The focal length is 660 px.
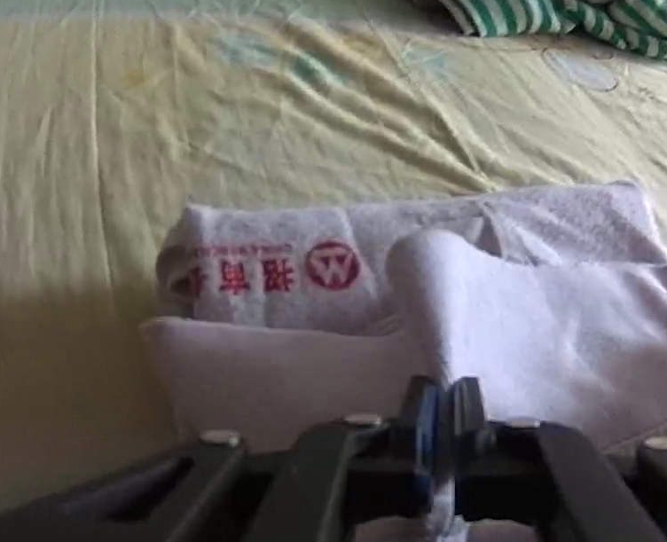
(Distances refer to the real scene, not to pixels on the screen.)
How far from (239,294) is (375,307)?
4.9 cm

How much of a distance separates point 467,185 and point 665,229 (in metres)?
0.133

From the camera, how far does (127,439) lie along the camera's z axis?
0.229m

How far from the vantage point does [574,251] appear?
0.267 metres

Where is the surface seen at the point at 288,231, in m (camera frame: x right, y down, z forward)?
(-0.017, -0.014, 0.246)

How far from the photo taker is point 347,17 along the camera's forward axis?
47.8 cm

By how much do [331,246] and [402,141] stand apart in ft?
0.505

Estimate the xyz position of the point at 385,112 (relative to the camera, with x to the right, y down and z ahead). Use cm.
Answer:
(3.1, -9.7, 39.8)

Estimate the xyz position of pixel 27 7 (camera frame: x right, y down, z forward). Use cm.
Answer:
(-22.9, -18.0, 41.2)

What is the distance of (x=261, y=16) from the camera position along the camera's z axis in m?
0.454

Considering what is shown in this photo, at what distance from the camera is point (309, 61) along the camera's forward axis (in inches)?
16.65

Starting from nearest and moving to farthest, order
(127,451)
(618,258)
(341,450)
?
(341,450), (127,451), (618,258)

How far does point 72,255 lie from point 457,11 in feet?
1.151

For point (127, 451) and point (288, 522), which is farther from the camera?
point (127, 451)

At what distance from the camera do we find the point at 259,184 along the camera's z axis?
0.333 metres

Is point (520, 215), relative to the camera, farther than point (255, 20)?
No

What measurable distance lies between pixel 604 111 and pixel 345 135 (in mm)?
219

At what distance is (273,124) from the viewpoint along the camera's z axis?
0.369 meters

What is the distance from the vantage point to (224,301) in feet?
0.754

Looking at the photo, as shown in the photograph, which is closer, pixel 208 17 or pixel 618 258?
pixel 618 258

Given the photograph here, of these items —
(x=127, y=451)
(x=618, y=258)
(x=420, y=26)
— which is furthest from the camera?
(x=420, y=26)

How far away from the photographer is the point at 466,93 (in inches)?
17.06

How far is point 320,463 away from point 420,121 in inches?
13.27
